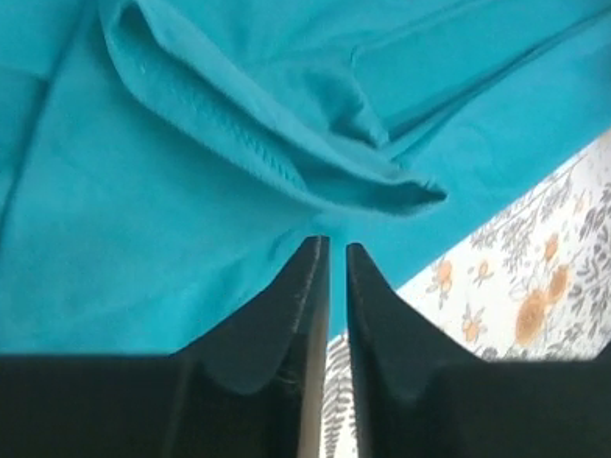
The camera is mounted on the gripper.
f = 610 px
**What's the distance to pixel column 493, row 77 from the camera position (centimetres)?**
Roughly 34.8 cm.

**What is the depth value of pixel column 494, row 49 (centimetres)?**
About 34.3 cm.

**Which is further off, pixel column 432, row 223 or pixel column 406, row 200?**
It's pixel column 432, row 223.

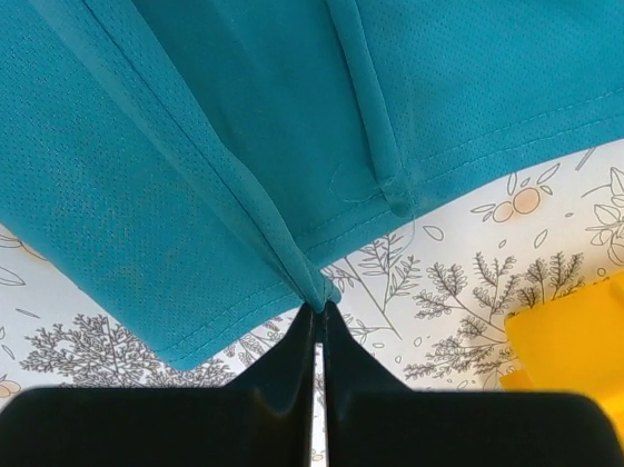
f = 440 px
**What's the distance to pixel column 622, row 409 from the camera position (centimetres)?**
Roughly 15.7 cm.

**What is the depth value of pixel column 197, row 35 (centimetres)?**
About 12.2 cm.

**Which is further off, pixel column 79, row 93 or pixel column 329, row 345?**
It's pixel column 79, row 93.

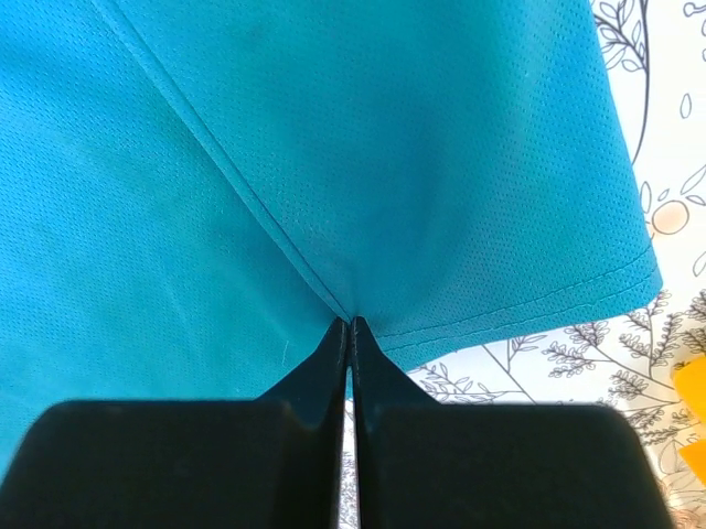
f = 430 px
**What's the distance to pixel column 528, row 228 from the camera position (centimetres)?**
Roughly 13.3 cm.

**What is the depth value of pixel column 613, row 106 (centimetres)?**
About 11.7 cm.

**Which is further off, pixel column 671, row 126 or pixel column 156, row 315?**
It's pixel column 156, row 315.

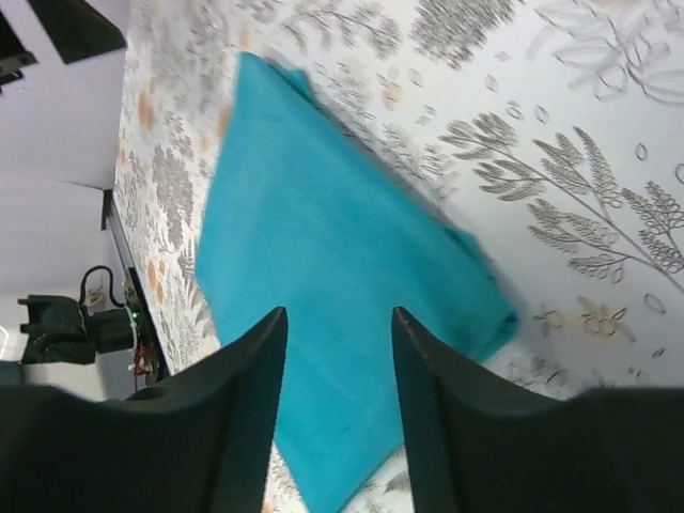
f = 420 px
**What's the distance to pixel column 420, row 233 from the camera position (centimetres)?**
Roughly 16.9 cm.

**What is the depth value of pixel column 235, row 185 (centimetres)?**
About 29.0 cm.

**Which is further off, pixel column 104, row 466 or pixel column 131, row 108?**
It's pixel column 131, row 108.

